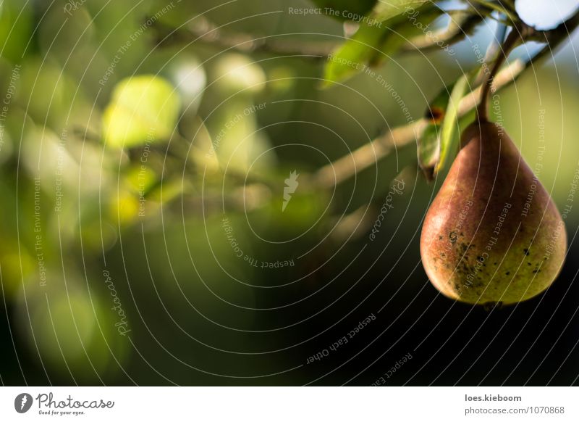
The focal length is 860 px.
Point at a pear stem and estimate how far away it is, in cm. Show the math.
Pixel: (494, 70)
Opposite edges: (478, 120), (516, 27)
Span in the image = sqrt((516 - 478)^2 + (120 - 27)^2) = 100 px
Real span: about 4.7 cm
Depth = focal length * real span / span in the image = 860 * 4.7 / 100 = 40.4 cm
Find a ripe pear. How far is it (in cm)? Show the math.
Pixel: (491, 225)
Opposite edges: (484, 119), (497, 301)
Span in the image = sqrt((497 - 484)^2 + (301 - 119)^2) = 182 px
Real span: about 8.0 cm
Depth = focal length * real span / span in the image = 860 * 8.0 / 182 = 37.8 cm
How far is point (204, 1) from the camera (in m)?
0.565
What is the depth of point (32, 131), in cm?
54.6
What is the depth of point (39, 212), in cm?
55.2
